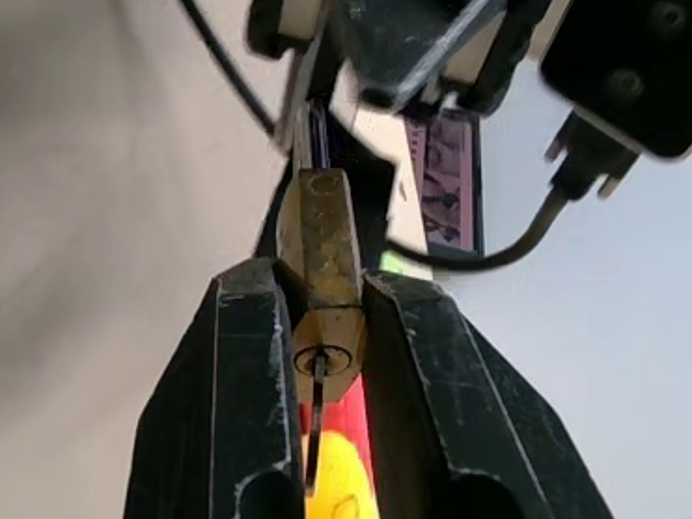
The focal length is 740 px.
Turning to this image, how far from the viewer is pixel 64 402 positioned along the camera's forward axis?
206mm

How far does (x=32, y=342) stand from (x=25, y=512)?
0.150 ft

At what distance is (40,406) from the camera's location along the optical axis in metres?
0.196

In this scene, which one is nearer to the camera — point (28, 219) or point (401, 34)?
point (401, 34)

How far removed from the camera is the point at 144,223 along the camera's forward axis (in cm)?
25.0

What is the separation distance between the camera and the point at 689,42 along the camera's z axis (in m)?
0.164

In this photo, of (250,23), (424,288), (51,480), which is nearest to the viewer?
(424,288)

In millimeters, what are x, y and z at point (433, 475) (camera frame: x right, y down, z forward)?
(7, 19, 65)

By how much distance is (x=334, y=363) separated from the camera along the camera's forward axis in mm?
98

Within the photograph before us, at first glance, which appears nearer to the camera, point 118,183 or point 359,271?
point 359,271

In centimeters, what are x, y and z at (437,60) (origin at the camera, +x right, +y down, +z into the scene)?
(1.2, -2.6, 9.7)

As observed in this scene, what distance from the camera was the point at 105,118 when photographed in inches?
8.96

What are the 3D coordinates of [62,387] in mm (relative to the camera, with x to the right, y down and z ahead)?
(-82, 37, 205)

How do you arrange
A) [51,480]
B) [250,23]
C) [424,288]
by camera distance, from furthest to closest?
[51,480] > [250,23] > [424,288]

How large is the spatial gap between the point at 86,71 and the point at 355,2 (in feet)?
0.497

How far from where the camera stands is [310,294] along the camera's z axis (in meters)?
0.093

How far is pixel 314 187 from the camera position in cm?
10.3

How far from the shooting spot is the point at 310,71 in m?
0.151

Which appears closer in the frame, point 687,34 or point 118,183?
point 687,34

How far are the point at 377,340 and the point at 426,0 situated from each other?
46 millimetres

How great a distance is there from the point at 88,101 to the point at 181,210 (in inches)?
2.57

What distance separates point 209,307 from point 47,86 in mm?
148

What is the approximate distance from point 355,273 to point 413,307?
14mm
